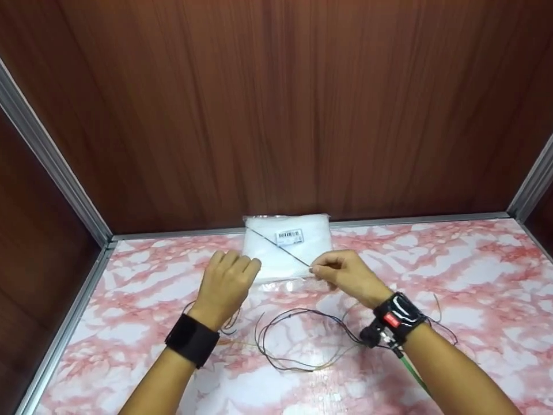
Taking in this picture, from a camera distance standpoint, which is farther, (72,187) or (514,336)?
(72,187)

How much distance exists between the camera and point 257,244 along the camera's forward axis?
0.784 m

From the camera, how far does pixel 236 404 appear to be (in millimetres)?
543

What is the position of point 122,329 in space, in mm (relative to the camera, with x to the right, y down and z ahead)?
(-343, 271, 662)

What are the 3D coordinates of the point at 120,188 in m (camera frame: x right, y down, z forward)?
(-0.420, -0.051, 0.804)

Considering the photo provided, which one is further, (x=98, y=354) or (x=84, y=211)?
(x=84, y=211)

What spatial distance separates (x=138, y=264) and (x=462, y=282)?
0.797 m

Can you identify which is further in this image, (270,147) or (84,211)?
(84,211)

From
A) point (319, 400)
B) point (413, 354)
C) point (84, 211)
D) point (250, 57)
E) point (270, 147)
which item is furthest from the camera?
point (84, 211)

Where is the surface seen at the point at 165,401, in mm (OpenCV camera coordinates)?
(-155, 269, 416)

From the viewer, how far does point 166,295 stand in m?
0.722

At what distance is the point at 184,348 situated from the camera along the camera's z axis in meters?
0.446

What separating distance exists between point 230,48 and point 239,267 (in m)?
0.417

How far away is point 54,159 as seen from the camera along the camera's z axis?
71.2 centimetres

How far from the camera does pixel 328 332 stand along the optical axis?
63.1cm

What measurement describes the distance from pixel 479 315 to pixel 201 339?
0.566 metres

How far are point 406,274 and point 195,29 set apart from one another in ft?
2.254

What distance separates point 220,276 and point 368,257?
0.419 meters

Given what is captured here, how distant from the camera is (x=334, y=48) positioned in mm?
594

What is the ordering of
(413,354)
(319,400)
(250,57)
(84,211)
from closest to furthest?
(413,354), (319,400), (250,57), (84,211)

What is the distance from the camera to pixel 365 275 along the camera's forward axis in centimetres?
50.1

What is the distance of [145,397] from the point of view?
0.408 meters

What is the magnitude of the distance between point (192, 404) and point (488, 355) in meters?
0.557
